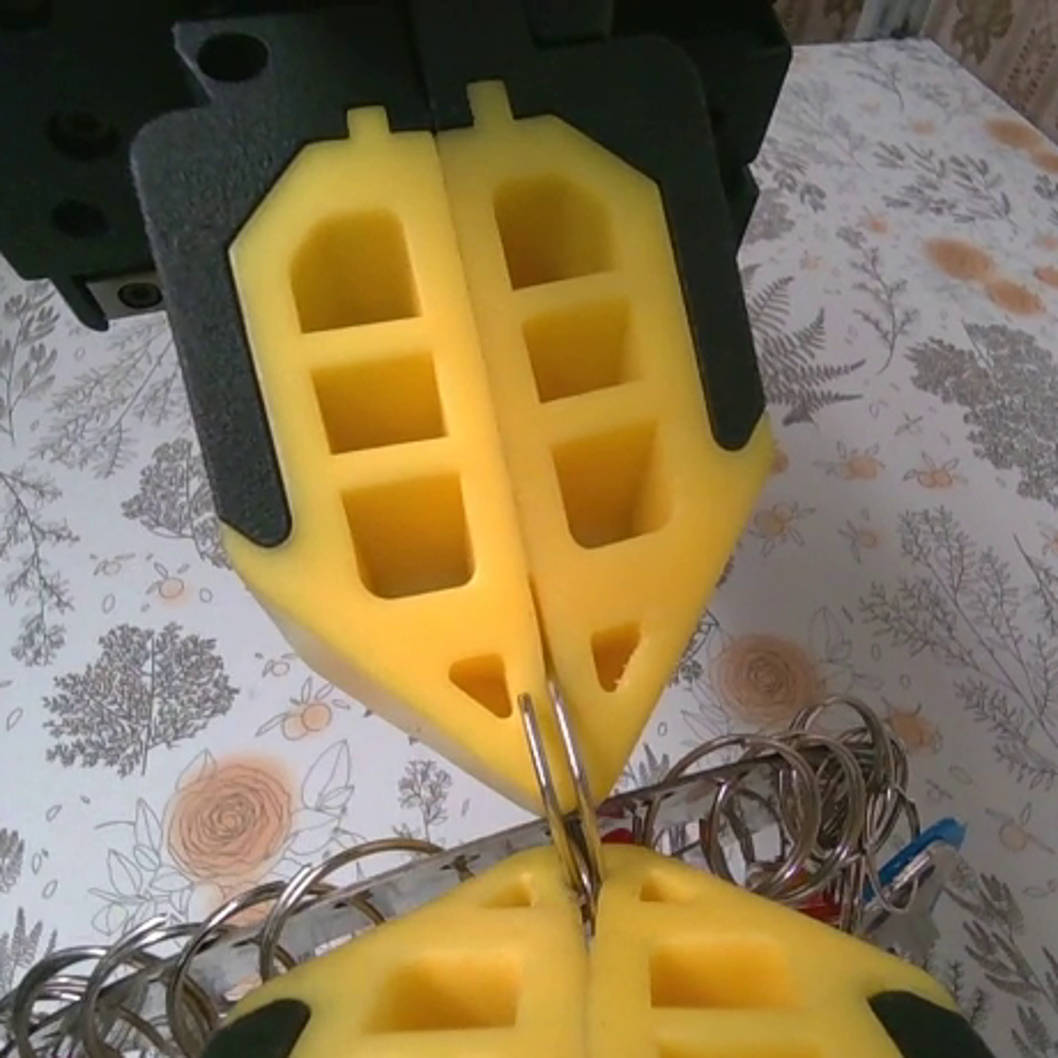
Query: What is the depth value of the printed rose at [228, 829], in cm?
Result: About 28.7 cm.
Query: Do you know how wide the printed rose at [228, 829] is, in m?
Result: Looks like 0.038 m.
